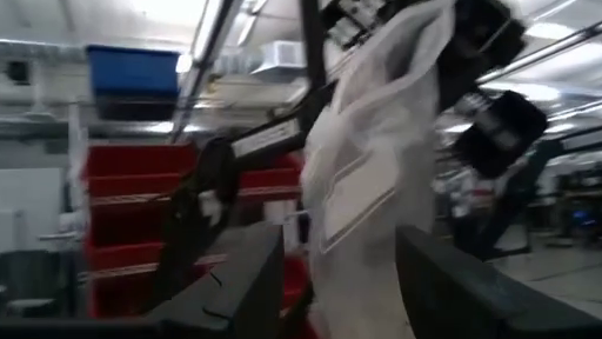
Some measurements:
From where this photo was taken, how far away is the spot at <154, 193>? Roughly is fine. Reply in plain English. The depth of the spot at <154, 193> is 1.8 m.
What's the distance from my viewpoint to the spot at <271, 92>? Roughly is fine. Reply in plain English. The distance between the lens and the spot at <271, 92> is 4.6 m.
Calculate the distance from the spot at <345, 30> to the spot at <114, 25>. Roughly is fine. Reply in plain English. The distance separating the spot at <345, 30> and the spot at <114, 25> is roughly 3.8 m.
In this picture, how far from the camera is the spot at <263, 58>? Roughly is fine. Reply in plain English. In this image, the depth of the spot at <263, 58> is roughly 4.1 m.
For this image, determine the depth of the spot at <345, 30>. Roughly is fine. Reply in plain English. The spot at <345, 30> is at a depth of 0.3 m.
